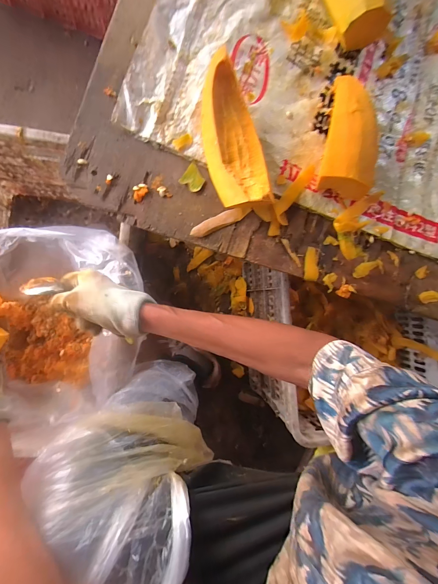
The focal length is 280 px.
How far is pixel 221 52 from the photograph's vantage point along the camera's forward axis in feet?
1.24

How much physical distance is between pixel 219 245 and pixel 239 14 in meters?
0.38

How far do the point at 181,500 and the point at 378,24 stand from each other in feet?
2.40

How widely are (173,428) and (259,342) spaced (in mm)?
207

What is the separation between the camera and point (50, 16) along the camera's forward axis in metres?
0.73

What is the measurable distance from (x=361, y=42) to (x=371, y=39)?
1.7cm

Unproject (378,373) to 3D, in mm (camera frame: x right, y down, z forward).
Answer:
(142, 73, 248)

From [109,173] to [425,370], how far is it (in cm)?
75.8

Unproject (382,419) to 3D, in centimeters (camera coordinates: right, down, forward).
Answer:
(12.9, 10.0, 21.9)

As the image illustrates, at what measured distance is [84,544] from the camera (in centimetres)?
26.6

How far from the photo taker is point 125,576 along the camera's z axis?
0.916ft

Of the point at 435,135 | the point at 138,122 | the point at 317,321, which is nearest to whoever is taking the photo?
the point at 138,122

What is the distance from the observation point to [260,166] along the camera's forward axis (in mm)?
409

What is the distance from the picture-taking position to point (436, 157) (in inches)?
19.76

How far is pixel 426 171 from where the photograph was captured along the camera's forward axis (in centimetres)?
50.1

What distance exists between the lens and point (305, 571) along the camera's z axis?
0.750 feet

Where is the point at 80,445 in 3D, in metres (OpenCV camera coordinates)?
(-0.162, 0.178, 0.324)

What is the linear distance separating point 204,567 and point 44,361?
0.52m

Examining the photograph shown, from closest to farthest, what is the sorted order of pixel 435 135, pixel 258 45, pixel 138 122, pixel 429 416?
pixel 429 416, pixel 138 122, pixel 258 45, pixel 435 135

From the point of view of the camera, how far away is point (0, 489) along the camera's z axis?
0.900 ft

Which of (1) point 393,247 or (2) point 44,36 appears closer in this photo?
(1) point 393,247

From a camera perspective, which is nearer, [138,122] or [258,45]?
[138,122]

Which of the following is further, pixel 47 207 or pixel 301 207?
pixel 47 207
